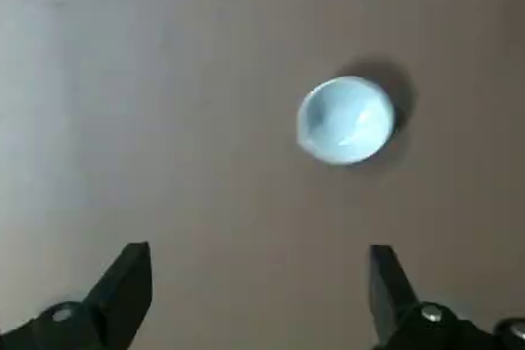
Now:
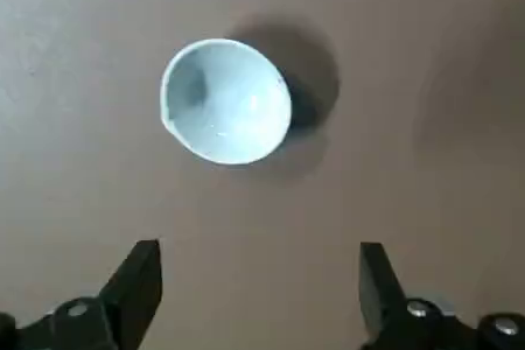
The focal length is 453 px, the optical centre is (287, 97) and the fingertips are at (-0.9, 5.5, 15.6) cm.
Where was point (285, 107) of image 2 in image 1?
[387, 120]
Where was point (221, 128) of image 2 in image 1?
[341, 139]
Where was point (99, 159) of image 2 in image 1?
[245, 174]
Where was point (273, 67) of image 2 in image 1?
[382, 92]
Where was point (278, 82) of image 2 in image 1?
[384, 102]
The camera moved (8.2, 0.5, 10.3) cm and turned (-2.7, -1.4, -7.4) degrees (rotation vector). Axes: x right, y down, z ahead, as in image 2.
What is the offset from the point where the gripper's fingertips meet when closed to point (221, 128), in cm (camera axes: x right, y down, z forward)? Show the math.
Match in image 1: (341, 139)
Lens distortion: small
With the camera's turn undone = (341, 139) rotated by (2.7, 1.4, 7.4) degrees = (348, 125)
Disparity in x = 348 - 221 = 127 px
Pixels from centre = 348 - 287 = 61 px
Depth = (focal length × move right - pixels from centre × move ahead) / disparity = (453 × 8.2 - 61 × 10.3) / 127 = (3714.6 - 628.3) / 127 = 3086.3 / 127 = 24.3 cm
Right of the camera = (x - centre x) × depth / focal length = (221 - 287) × 24.3 / 453 = -3.5 cm
Down from the camera = (y - centre y) × depth / focal length = (128 - 97) × 24.3 / 453 = 1.7 cm
From the fingertips = (right, down, depth) - fingertips = (-3.5, 1.7, 24.3) - (-0.9, 5.5, 15.6) = (-2.6, -3.8, 8.7) cm
Is that point where the fingertips would close? no
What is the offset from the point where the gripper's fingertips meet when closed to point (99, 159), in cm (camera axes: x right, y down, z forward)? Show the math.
Match in image 1: (245, 174)
Lens distortion: small
With the camera's turn undone = (245, 174) rotated by (2.7, 1.4, 7.4) degrees = (248, 147)
Disparity in x = 248 - 99 = 149 px
Pixels from centre = 248 - 287 = -39 px
Depth = (focal length × move right - pixels from centre × move ahead) / disparity = (453 × 8.2 - (-39) × 10.3) / 149 = (3714.6 - (-401.7)) / 149 = 4116.3 / 149 = 27.6 cm
Right of the camera = (x - centre x) × depth / focal length = (99 - 287) × 27.6 / 453 = -11.5 cm
Down from the camera = (y - centre y) × depth / focal length = (159 - 97) × 27.6 / 453 = 3.8 cm
From the fingertips = (right, down, depth) - fingertips = (-11.5, 3.8, 27.6) - (-0.9, 5.5, 15.6) = (-10.6, -1.7, 12.0) cm
Is that point where the fingertips would close? no
